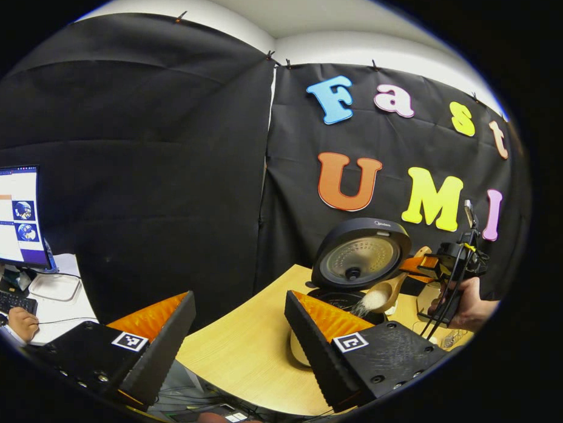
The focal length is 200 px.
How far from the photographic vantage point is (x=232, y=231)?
0.956 meters

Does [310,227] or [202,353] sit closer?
[202,353]

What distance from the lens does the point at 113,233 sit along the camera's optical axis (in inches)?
18.73

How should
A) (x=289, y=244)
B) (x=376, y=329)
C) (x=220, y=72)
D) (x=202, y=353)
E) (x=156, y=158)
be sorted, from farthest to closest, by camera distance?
(x=289, y=244), (x=220, y=72), (x=156, y=158), (x=202, y=353), (x=376, y=329)

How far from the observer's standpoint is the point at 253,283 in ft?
3.893

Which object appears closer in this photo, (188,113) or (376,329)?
(376,329)

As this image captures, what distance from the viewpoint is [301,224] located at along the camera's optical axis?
101.7 centimetres

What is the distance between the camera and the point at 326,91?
0.894 m

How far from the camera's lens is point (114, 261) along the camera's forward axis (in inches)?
19.23

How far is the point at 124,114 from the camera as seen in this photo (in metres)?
0.402

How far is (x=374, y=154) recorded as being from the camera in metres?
0.859

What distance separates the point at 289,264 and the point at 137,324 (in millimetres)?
1057

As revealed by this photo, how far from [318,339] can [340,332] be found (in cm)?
1.5

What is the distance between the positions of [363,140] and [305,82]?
1.768ft

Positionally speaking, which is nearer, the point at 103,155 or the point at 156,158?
the point at 103,155

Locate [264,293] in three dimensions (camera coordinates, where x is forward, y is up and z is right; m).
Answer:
(0.669, -0.349, -0.054)

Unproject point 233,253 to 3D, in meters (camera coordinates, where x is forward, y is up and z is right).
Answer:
(0.996, -0.260, -0.255)

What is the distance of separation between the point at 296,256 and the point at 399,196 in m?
0.664

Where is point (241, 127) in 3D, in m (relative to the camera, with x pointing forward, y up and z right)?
(0.853, 0.470, -0.179)

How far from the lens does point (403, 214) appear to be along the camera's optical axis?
0.812 m

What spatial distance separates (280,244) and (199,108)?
0.887m

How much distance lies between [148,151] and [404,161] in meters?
1.115

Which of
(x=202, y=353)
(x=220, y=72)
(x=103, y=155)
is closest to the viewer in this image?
(x=202, y=353)
